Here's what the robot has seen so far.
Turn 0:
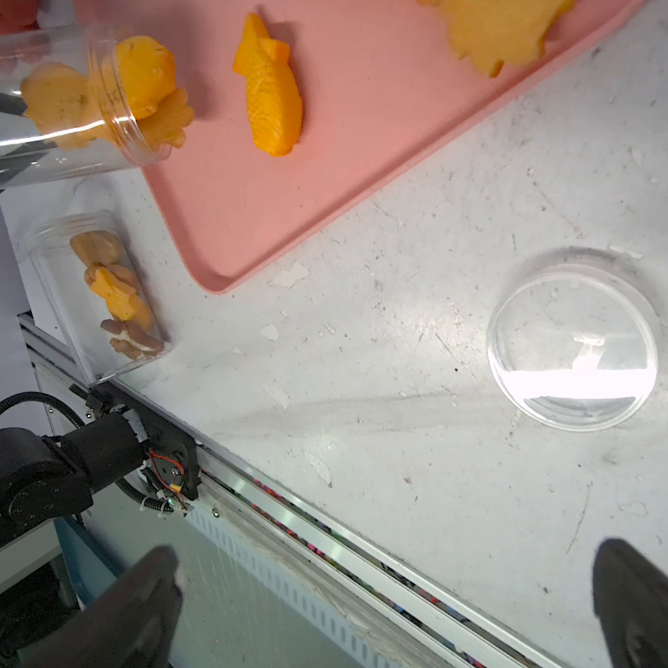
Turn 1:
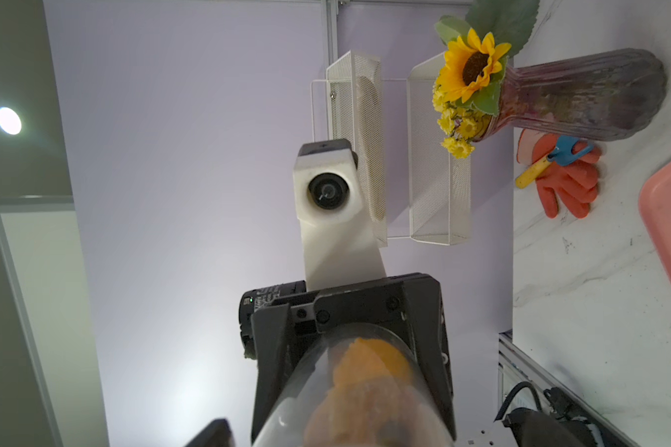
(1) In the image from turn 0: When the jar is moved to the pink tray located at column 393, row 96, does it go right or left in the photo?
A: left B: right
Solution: B: right
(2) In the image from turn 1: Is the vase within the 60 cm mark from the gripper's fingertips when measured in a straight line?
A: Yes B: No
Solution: A: Yes
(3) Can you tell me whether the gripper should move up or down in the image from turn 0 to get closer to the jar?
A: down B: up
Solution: B: up
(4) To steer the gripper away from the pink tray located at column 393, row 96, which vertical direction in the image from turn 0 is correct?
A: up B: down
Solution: B: down
